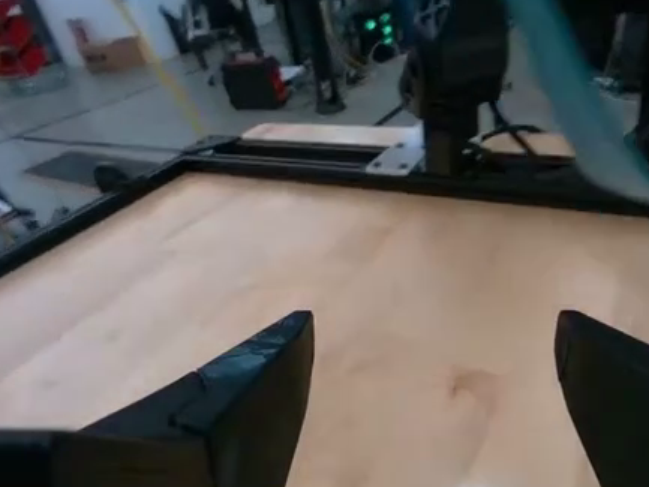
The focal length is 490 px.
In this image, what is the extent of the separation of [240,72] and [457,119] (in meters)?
3.868

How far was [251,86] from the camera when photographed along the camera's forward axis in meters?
4.031

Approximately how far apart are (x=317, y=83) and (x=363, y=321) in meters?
3.688

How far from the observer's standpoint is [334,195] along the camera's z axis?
53.3cm

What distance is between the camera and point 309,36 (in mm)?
3691

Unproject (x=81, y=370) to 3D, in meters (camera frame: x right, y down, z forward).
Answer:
(-0.171, 0.091, 0.368)

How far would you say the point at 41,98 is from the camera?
528.5 cm

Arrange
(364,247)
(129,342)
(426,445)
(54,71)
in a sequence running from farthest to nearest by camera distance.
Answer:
1. (54,71)
2. (364,247)
3. (129,342)
4. (426,445)

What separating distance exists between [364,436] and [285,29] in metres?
4.316

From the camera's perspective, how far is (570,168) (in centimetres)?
42.5

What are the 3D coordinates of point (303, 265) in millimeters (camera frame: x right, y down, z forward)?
(-16, 19, 422)

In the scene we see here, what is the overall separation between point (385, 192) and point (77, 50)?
19.002ft

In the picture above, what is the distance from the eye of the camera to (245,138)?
711mm

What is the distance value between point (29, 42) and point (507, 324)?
5686 mm

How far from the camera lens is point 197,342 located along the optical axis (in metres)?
0.364

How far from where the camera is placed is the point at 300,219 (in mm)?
500

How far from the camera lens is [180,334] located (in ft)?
1.241

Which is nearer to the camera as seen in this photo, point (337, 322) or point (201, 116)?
point (337, 322)

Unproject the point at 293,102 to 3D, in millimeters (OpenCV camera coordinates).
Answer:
(-238, -1136, 4017)

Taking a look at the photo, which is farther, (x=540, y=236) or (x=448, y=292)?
(x=540, y=236)

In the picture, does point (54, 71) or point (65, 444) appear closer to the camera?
point (65, 444)

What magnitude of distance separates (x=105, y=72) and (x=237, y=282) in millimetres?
5999

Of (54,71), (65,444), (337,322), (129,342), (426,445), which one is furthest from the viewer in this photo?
(54,71)
